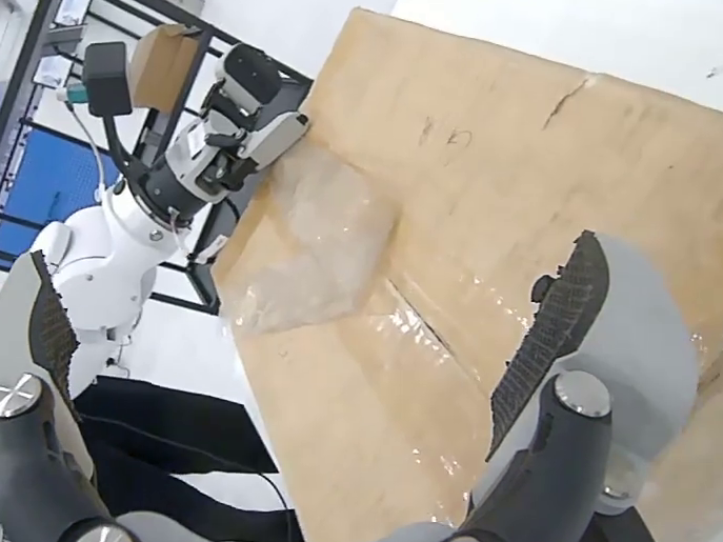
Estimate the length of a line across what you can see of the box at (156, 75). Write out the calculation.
Actual size ≈ 21.1 cm
Edges: (145, 106), (177, 24)
Apparent size = √((177 − 145)² + (106 − 24)²) = 88 px
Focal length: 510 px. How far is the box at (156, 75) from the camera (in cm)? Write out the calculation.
Depth = focal length × actual size / apparent size = 510 × 21.1 / 88 = 122.3 cm
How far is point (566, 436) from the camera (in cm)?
7.0
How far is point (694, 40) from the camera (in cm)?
30.5
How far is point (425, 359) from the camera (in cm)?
22.1
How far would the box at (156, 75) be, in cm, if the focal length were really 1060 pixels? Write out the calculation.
Depth = focal length × actual size / apparent size = 1060 × 21.1 / 88 = 254.2 cm
